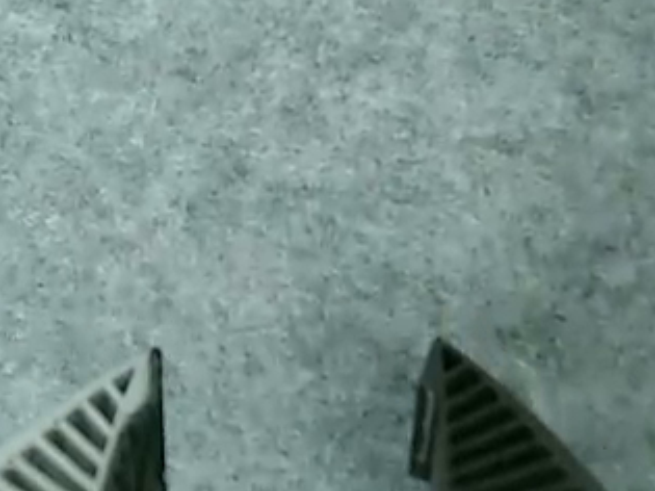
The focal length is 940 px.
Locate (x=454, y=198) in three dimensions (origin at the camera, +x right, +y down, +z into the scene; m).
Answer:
(0.027, -0.010, 0.204)

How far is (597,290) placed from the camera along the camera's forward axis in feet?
0.67

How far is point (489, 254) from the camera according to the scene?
0.20 meters

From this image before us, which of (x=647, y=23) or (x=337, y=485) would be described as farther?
(x=647, y=23)

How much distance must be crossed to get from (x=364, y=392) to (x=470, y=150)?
5.7 centimetres

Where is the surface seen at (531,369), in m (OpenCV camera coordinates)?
(0.042, 0.026, 0.199)

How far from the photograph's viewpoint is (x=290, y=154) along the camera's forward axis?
0.670 ft

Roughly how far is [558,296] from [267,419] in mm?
67

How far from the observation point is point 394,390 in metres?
0.20

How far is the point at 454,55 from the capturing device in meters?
0.21

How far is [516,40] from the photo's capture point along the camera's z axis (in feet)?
0.70

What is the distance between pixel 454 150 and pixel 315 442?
0.228 feet

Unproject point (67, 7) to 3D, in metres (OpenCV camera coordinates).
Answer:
(-0.058, -0.053, 0.208)

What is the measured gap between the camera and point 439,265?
20.1cm

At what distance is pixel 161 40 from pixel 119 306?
60 millimetres

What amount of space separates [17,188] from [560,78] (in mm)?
121

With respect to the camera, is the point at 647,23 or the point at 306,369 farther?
the point at 647,23

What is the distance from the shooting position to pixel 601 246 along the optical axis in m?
0.20

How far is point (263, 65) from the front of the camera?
0.21 m
